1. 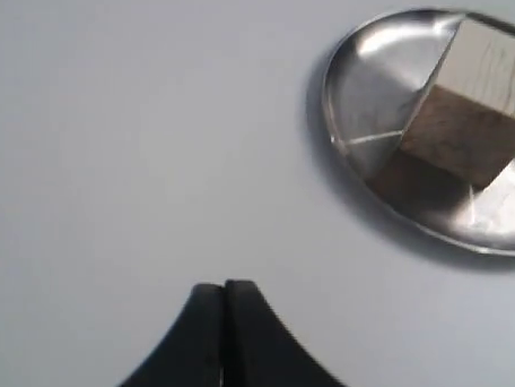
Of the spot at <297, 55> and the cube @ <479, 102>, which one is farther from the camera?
The spot at <297, 55>.
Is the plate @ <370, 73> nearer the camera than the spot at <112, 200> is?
No.
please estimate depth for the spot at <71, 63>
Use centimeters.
Approx. 46.9 cm.
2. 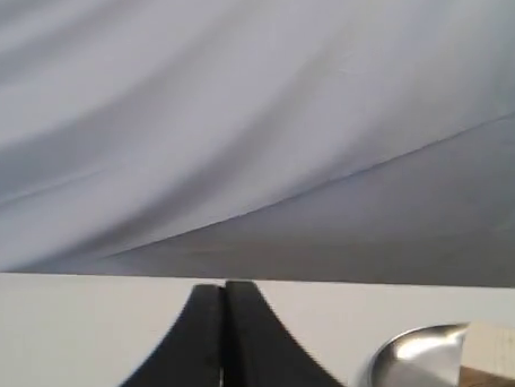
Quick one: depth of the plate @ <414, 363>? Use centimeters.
Approx. 60.3 cm.
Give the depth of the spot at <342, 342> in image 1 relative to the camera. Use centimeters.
Approx. 38.4 cm.
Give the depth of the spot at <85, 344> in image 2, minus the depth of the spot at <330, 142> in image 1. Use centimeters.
16.6 cm.
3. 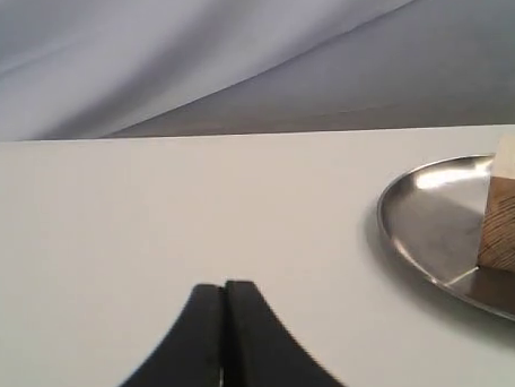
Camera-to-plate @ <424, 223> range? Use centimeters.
Approx. 49.2 cm.
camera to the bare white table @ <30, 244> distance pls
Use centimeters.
Approx. 48.5 cm.
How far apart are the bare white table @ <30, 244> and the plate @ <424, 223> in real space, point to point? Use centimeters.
Approx. 34.7 cm.
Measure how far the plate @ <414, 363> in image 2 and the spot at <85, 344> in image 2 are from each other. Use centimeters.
Approx. 36.5 cm.
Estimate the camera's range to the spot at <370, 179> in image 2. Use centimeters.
Approx. 99.8 cm.
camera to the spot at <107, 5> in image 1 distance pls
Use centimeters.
Approx. 50.9 cm.
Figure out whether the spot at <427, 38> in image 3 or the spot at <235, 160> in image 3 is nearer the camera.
The spot at <235, 160> in image 3.
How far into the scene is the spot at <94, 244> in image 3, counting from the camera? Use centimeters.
Approx. 48.1 cm.
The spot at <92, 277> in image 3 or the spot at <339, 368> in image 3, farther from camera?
The spot at <92, 277> in image 3.
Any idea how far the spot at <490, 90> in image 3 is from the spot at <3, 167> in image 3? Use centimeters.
Approx. 79.0 cm.
